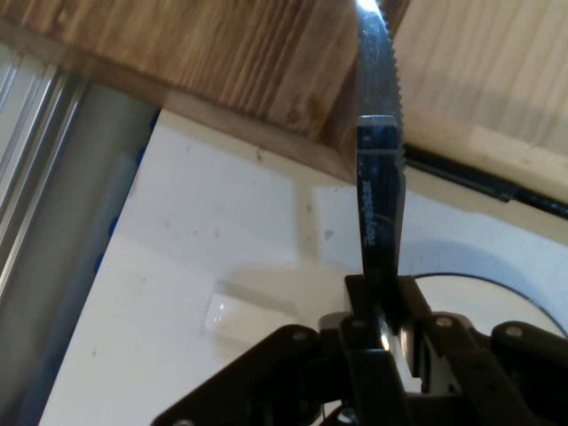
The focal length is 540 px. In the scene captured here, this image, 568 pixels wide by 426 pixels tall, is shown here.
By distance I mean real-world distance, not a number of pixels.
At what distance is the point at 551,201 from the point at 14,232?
0.491 m

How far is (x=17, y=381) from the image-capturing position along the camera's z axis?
2.307 feet

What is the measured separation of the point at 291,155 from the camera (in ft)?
1.402

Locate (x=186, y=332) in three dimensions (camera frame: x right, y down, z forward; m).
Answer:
(-0.083, 0.102, 0.459)

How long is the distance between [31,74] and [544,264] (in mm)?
483

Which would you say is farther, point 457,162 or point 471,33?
point 457,162

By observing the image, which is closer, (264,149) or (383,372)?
(383,372)

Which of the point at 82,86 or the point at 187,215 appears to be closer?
the point at 187,215

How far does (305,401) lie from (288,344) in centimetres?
1.5

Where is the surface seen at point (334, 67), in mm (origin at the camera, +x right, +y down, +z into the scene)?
(29, -85, 318)

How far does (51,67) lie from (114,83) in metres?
0.113

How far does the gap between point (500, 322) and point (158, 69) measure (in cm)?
29.6

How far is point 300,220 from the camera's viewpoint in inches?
17.57

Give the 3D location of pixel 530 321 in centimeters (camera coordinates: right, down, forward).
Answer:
(17.3, 7.7, 38.1)

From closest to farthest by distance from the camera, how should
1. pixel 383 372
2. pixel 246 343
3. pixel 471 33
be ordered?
pixel 383 372, pixel 471 33, pixel 246 343

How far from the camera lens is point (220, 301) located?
1.442ft

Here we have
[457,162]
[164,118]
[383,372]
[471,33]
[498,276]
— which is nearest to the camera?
[383,372]

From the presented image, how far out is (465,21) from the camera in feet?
1.023

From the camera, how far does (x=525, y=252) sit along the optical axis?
40.5 centimetres

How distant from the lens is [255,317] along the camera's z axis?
1.417ft

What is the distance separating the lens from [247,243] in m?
0.455

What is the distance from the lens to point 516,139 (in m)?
0.296

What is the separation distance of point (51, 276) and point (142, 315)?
0.254 m
